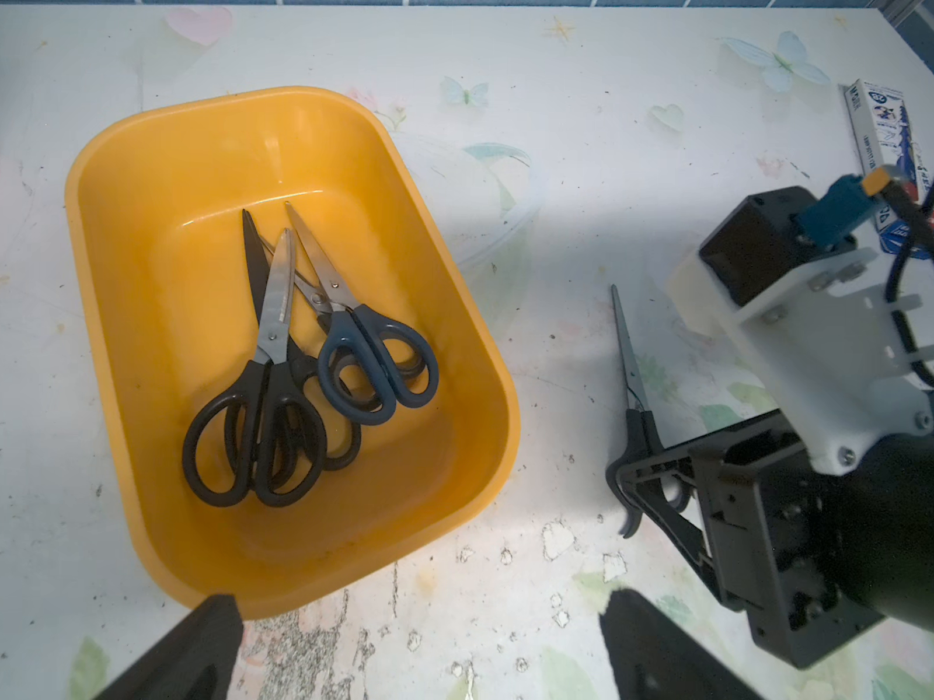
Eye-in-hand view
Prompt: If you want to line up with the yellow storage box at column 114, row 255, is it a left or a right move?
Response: left

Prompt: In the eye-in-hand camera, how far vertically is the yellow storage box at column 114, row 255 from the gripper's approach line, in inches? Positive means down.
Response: -1.8

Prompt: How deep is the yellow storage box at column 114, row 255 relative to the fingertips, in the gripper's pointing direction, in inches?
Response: 5.5

